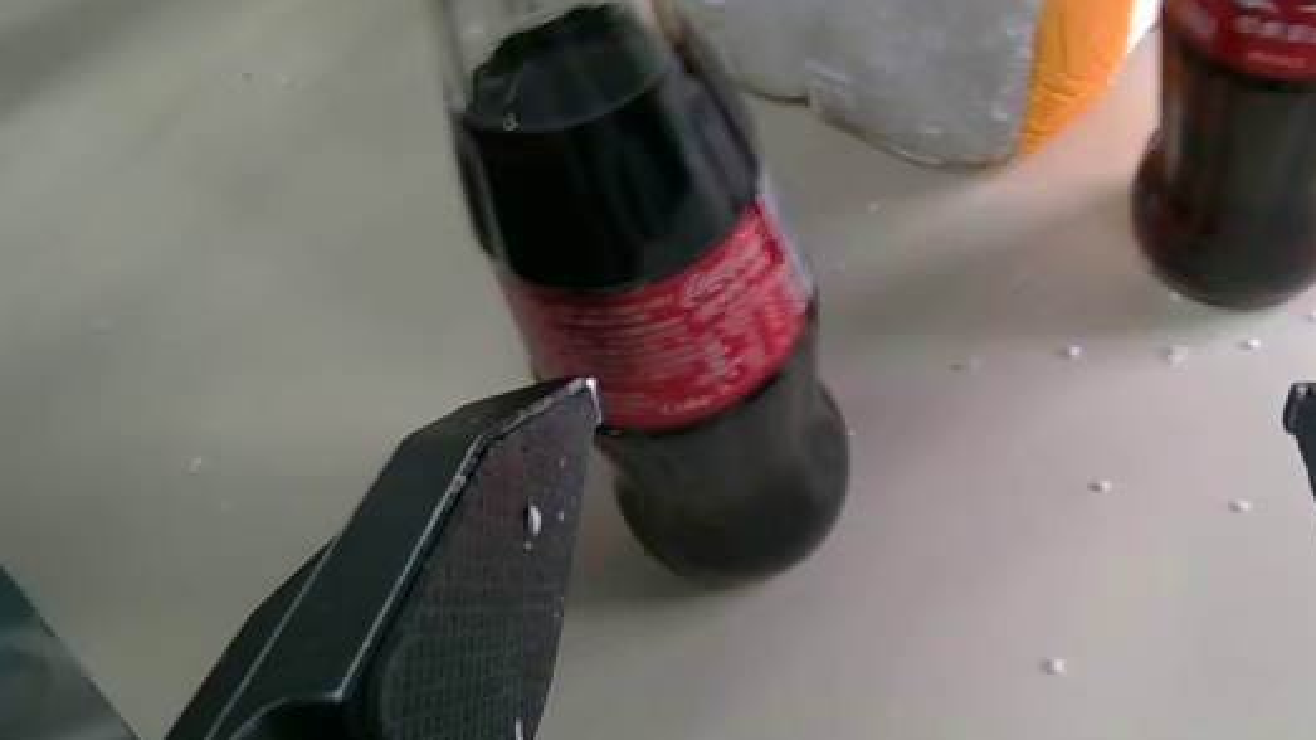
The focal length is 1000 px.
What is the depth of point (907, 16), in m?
0.244
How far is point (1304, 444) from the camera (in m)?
0.101
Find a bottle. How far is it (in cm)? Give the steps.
Location: (640, 247)
Endpoints: (465, 196), (730, 91)
Size in pixels = sqrt((730 - 465)**2 + (196 - 91)**2) = 285 px
Real size ~ 4.3 cm
Distance = focal length * real size / size in pixels = 1000 * 4.3 / 285 = 15.1 cm
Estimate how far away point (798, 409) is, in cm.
19.6
